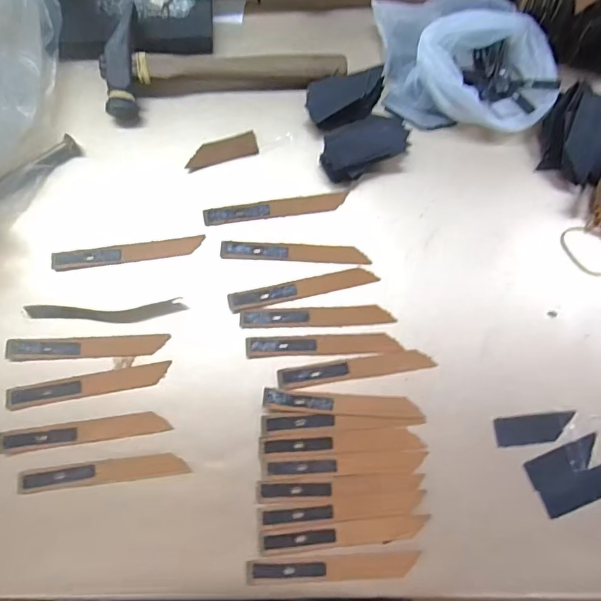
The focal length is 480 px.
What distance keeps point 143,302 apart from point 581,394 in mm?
364

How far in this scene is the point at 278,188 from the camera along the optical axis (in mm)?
422

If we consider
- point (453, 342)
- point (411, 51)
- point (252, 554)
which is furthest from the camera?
point (411, 51)

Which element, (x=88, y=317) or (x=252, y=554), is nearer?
(x=252, y=554)

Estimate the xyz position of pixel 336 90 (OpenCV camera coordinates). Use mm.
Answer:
(33, -189, 428)

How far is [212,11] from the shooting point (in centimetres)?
44.8

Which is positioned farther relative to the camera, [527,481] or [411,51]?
[411,51]

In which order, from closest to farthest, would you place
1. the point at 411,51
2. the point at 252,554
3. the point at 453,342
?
the point at 252,554 < the point at 453,342 < the point at 411,51

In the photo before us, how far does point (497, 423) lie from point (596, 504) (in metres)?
0.092

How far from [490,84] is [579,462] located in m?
0.337

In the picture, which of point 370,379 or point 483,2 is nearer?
point 370,379

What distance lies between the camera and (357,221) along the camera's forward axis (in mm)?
416

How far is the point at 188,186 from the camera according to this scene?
419 mm

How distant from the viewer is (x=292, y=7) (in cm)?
46.8

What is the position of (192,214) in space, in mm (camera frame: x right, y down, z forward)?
(-93, -75, 412)

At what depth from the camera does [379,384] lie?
381 millimetres

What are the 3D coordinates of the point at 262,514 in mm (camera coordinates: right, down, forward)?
(-29, 161, 359)

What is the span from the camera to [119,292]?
1.297 ft

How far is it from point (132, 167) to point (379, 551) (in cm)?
37.6

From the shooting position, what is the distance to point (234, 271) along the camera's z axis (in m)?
0.403

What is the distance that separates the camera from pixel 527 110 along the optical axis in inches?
16.63

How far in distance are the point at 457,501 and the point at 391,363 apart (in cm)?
11.4
